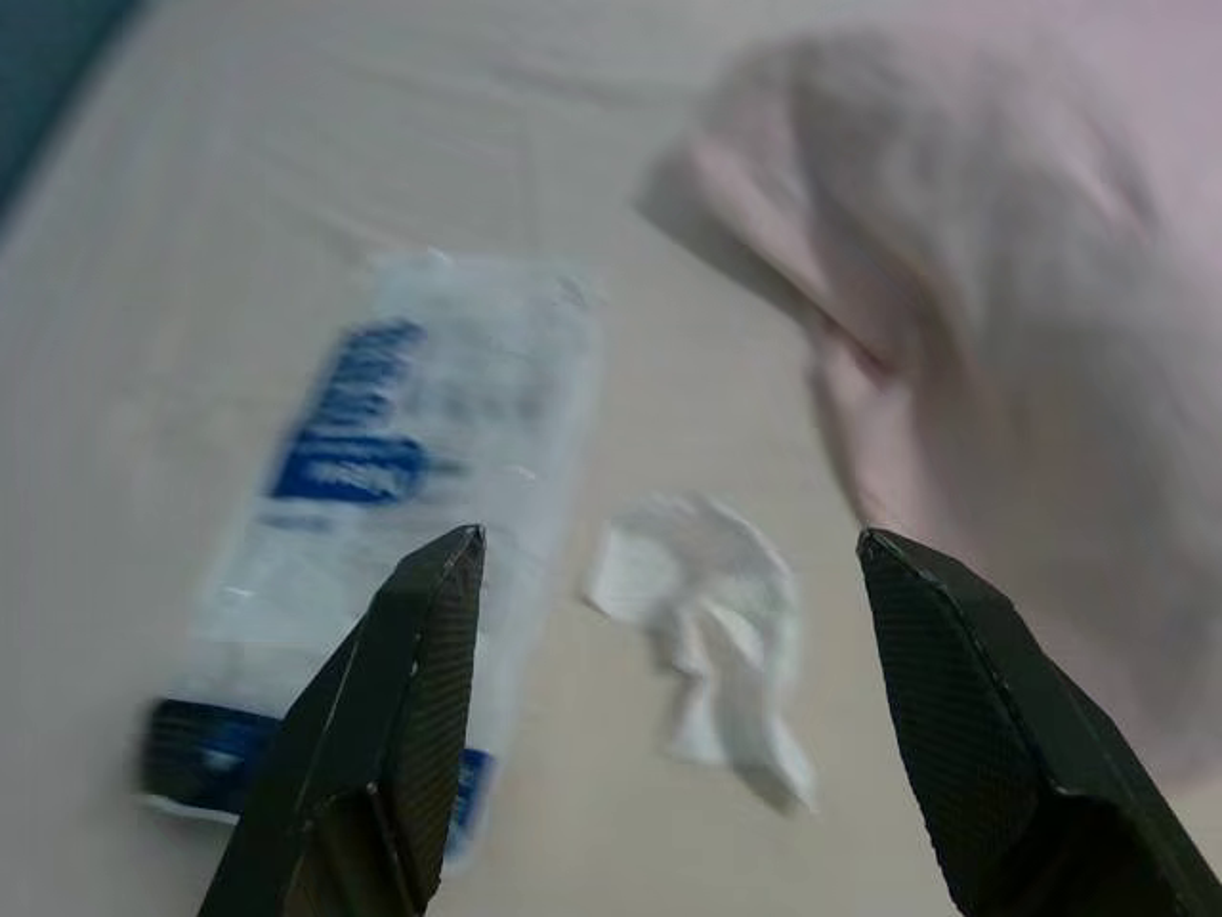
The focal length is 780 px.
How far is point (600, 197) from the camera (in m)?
0.529
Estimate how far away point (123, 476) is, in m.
0.436
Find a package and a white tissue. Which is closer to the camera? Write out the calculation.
Package: pixel (447, 409), depth ≈ 42.4 cm
White tissue: pixel (684, 572), depth ≈ 36.7 cm
Comparison: 36.7 < 42.4
Answer: white tissue
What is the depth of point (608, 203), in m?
0.525
